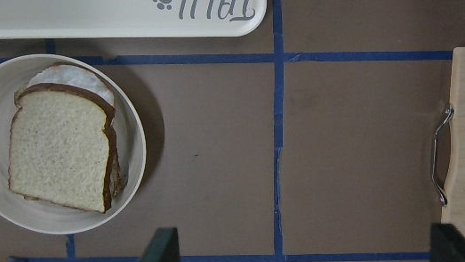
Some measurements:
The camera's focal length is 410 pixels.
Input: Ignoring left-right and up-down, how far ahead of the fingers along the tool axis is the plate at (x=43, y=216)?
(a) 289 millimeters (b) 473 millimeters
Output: a
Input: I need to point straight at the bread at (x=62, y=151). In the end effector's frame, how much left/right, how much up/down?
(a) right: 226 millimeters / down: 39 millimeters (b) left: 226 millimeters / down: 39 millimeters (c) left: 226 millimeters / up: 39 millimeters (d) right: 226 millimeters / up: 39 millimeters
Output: b
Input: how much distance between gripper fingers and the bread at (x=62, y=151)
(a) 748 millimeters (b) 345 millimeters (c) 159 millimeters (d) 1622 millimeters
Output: b
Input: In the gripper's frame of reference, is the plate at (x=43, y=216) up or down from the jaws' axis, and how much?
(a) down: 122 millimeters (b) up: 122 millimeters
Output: a
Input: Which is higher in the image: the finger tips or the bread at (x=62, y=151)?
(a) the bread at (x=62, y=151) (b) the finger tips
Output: a
